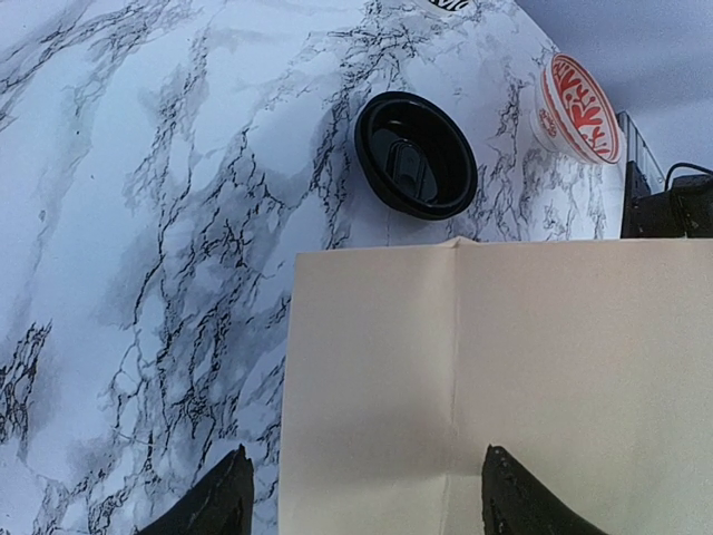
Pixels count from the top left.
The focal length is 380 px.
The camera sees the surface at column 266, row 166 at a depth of 201 mm.
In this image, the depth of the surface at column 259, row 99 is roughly 204 mm.
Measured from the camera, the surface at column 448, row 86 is 277 mm away.
